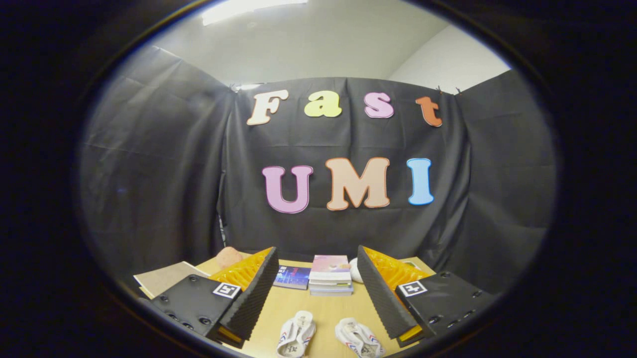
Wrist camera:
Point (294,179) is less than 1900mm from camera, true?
Yes.

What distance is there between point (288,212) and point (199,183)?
Roughly 628mm.

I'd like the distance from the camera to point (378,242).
Roughly 857mm.

